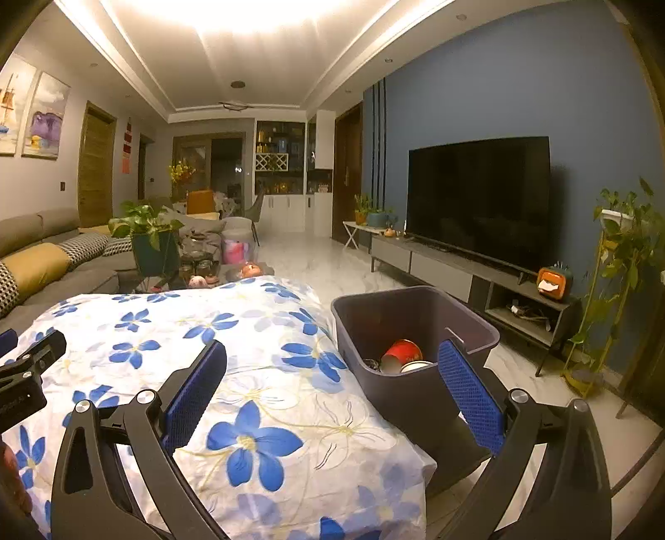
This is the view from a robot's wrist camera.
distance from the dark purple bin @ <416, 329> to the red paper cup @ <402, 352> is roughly 0.082 meters
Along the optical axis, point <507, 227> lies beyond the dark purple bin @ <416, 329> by 0.846 meters.
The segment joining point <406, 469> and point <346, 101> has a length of 4.553 meters.
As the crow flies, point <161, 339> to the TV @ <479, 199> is 1.898 meters.
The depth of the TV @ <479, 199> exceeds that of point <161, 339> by 1.203 meters.
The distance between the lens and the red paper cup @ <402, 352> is 0.460 meters.
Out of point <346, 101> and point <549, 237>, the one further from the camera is point <346, 101>.
